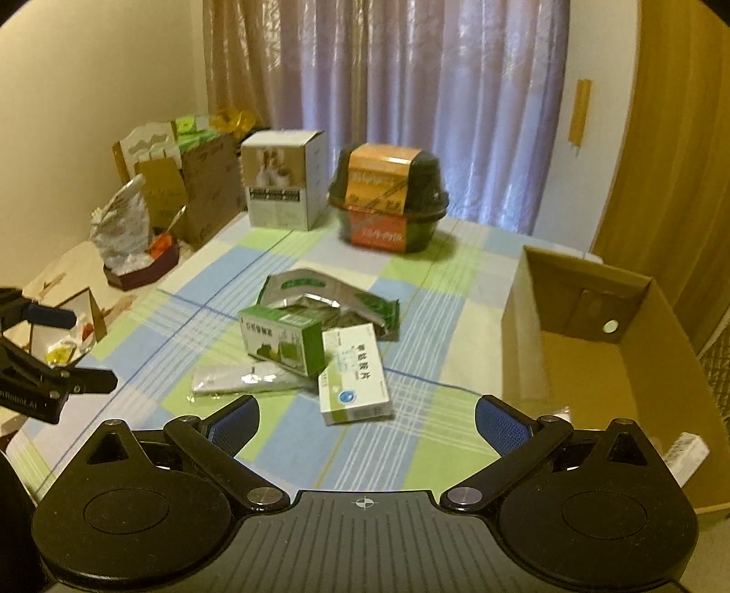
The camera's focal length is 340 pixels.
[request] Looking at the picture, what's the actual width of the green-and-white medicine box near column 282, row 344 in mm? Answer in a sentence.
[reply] The span of the green-and-white medicine box near column 282, row 344 from edge to edge is 59 millimeters.
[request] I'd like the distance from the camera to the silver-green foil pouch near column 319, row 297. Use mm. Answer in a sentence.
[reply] The silver-green foil pouch near column 319, row 297 is at a depth of 414 millimeters.
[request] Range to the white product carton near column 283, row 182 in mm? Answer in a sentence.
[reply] The white product carton near column 283, row 182 is at a depth of 582 millimeters.
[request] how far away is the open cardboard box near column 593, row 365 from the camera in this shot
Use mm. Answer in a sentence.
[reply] Measured from the camera, the open cardboard box near column 593, row 365 is 396 millimeters away.
